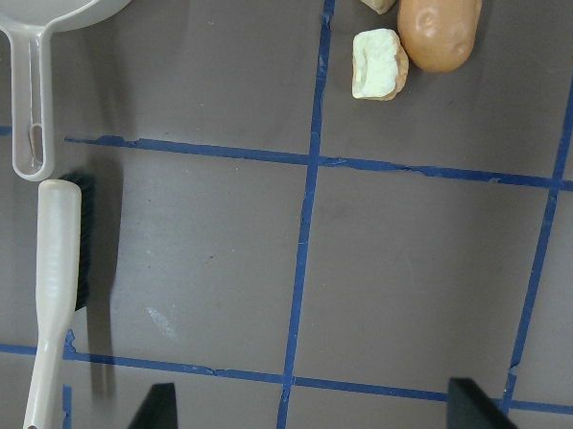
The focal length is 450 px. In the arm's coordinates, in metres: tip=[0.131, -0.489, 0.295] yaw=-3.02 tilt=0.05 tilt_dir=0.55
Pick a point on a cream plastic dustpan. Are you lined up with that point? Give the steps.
Cream plastic dustpan: pixel (29, 23)
Where the gripper would land: (301, 248)
Error right in the picture ≈ -0.227 m
Error up in the picture ≈ 0.207 m
Picture right, in the arm's axes = (cos(yaw), sin(yaw)) = (cos(-3.02), sin(-3.02)) = (-0.993, -0.121)
Picture up, in the arm's axes = (-sin(yaw), cos(yaw)) = (0.121, -0.993)
Move = error right * picture right + error up * picture up = -0.227 * (-0.993, -0.121) + 0.207 * (0.121, -0.993) = (0.250, -0.178) m
Target = tip + move = (0.131, -0.489) + (0.250, -0.178) = (0.381, -0.667) m
Distance to move = sqrt(0.250^2 + (-0.178)^2) = 0.307 m
Lined up (within 0.02 m)? 0.307 >= 0.02, so no
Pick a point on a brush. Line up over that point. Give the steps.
Brush: pixel (65, 210)
Where the gripper would land: (301, 248)
Error right in the picture ≈ -0.213 m
Error up in the picture ≈ 0.047 m
Picture right, in the arm's axes = (cos(yaw), sin(yaw)) = (cos(-3.02), sin(-3.02)) = (-0.993, -0.121)
Picture up, in the arm's axes = (-sin(yaw), cos(yaw)) = (0.121, -0.993)
Move = error right * picture right + error up * picture up = -0.213 * (-0.993, -0.121) + 0.047 * (0.121, -0.993) = (0.217, -0.021) m
Target = tip + move = (0.131, -0.489) + (0.217, -0.021) = (0.348, -0.510) m
Distance to move = sqrt(0.217^2 + (-0.021)^2) = 0.218 m
Lined up to begin with (within 0.02 m)? 0.218 >= 0.02, so no
